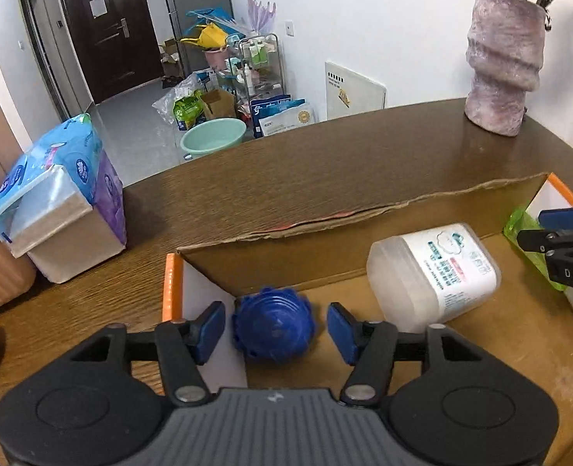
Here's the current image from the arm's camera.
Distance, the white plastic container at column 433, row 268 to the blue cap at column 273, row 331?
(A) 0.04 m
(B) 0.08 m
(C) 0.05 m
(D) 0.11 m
D
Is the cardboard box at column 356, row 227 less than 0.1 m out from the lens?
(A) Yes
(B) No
B
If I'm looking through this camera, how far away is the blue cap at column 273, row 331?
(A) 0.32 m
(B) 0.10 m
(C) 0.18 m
C
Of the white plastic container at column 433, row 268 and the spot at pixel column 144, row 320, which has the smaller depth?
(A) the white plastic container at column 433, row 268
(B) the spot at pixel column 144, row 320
A
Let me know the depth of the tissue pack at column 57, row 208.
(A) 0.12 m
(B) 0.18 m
B
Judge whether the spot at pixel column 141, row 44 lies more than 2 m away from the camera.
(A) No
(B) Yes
B
